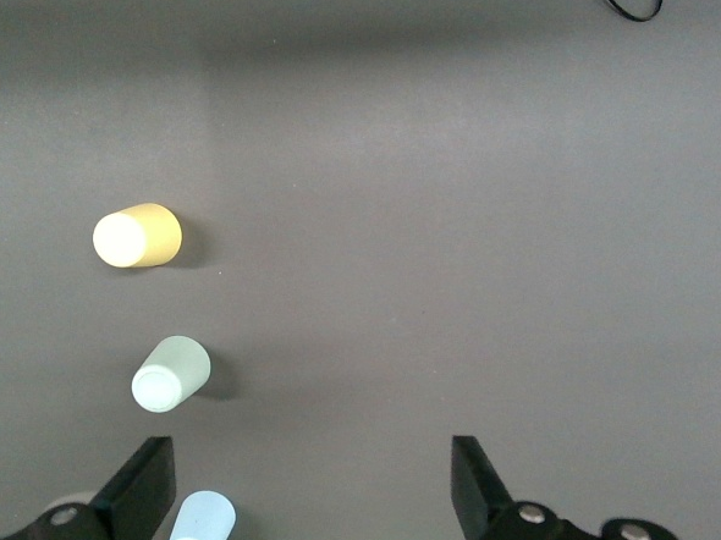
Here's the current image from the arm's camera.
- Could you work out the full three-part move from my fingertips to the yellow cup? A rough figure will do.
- left: 188 millimetres / up: 75 millimetres / forward: 345 millimetres
